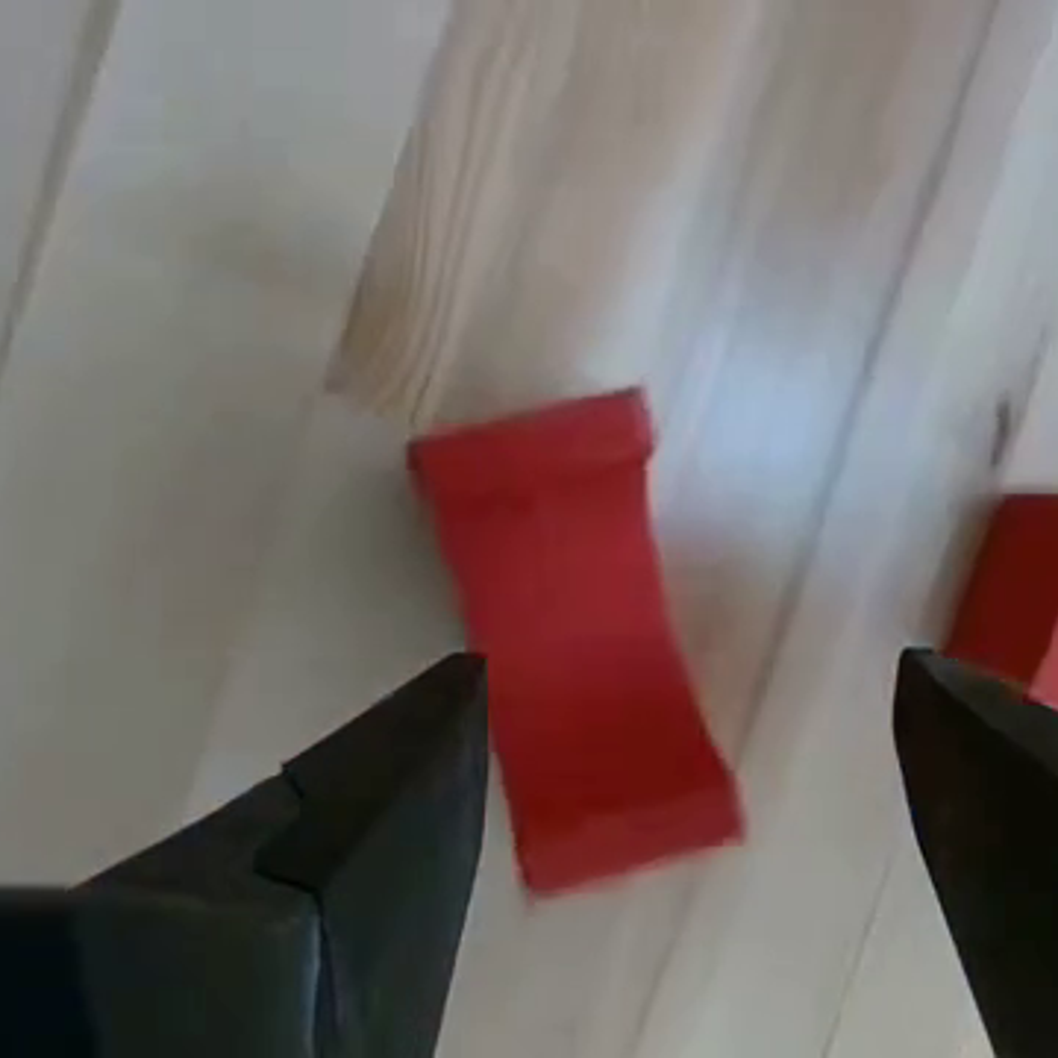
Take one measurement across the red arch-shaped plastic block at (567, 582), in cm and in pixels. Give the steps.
Real size ~ 5.9 cm
Edge pixels: (522, 414), (645, 865)
Size in pixels = sqrt((645 - 522)**2 + (865 - 414)**2) = 467 px
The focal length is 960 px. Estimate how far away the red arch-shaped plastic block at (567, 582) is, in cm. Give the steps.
Depth = focal length * real size / size in pixels = 960 * 5.9 / 467 = 12.1 cm
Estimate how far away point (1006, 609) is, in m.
0.140
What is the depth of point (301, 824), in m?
0.067
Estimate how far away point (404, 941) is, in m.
0.076
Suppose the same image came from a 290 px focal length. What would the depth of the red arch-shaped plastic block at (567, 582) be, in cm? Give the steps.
Depth = focal length * real size / size in pixels = 290 * 5.9 / 467 = 3.7 cm
